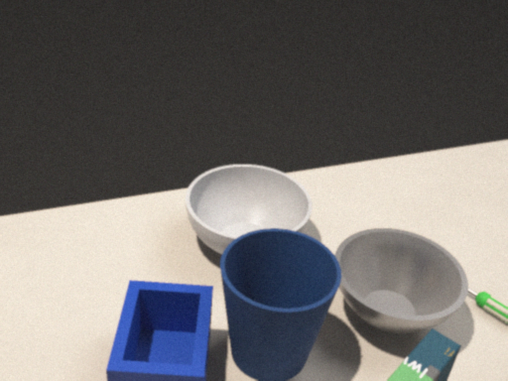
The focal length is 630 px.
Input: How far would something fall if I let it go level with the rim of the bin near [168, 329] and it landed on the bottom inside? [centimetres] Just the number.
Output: 4.2
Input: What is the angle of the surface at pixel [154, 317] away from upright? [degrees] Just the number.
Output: 0
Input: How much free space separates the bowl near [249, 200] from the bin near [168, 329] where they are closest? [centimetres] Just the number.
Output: 6.1
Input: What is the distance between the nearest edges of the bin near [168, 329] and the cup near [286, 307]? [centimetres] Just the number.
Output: 0.9
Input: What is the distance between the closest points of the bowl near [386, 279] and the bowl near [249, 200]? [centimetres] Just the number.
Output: 3.7
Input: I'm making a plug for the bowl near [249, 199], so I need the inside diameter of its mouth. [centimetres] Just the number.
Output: 10.5
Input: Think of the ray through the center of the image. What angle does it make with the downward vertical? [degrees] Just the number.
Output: 55
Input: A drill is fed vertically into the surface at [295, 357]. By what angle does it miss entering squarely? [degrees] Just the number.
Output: 82
